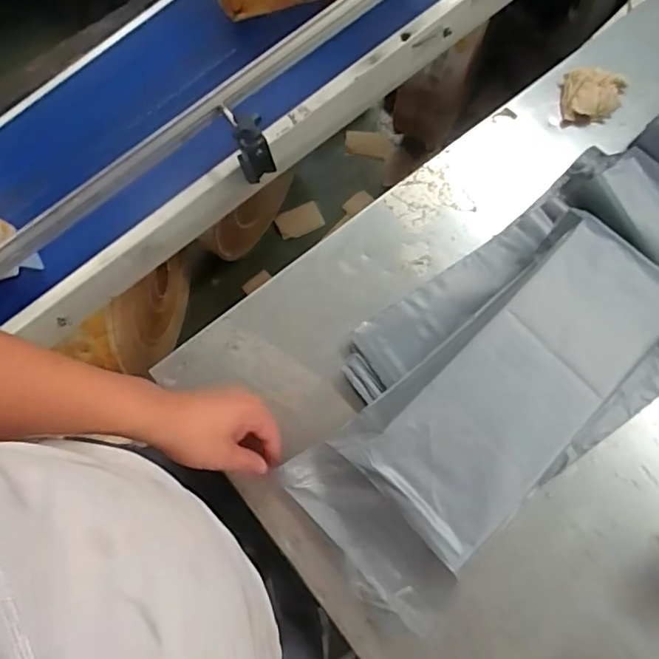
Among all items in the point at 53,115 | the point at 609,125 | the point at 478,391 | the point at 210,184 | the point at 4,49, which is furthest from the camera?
the point at 4,49

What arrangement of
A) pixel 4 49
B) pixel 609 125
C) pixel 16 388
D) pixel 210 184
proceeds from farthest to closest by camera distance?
1. pixel 4 49
2. pixel 210 184
3. pixel 609 125
4. pixel 16 388

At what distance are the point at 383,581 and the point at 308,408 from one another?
0.195 meters

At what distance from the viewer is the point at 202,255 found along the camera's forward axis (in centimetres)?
147.2

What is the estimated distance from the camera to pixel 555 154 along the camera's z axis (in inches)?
29.03

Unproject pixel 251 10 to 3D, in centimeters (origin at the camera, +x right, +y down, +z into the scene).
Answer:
(-13.0, -53.0, 93.9)

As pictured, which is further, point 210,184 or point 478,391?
point 210,184

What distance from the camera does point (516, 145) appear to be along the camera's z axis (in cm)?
73.4

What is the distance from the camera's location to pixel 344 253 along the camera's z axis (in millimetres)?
687

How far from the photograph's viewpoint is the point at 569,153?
2.429 feet

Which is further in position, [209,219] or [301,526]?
[209,219]

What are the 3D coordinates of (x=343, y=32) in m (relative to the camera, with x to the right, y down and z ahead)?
(0.022, -0.462, 0.878)

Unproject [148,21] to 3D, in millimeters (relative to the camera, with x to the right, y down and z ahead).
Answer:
(-320, -544, 995)

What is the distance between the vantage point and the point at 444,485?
0.505 metres

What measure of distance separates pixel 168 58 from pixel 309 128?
0.960 feet

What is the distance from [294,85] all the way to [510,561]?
735mm

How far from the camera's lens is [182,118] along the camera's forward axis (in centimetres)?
81.1

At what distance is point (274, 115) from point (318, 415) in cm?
51.7

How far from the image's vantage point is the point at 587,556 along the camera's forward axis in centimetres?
59.6

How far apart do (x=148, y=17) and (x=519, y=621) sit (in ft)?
3.567

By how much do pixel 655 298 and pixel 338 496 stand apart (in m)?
0.369

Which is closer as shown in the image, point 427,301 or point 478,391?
point 478,391

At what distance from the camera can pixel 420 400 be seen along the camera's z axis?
52.7 centimetres
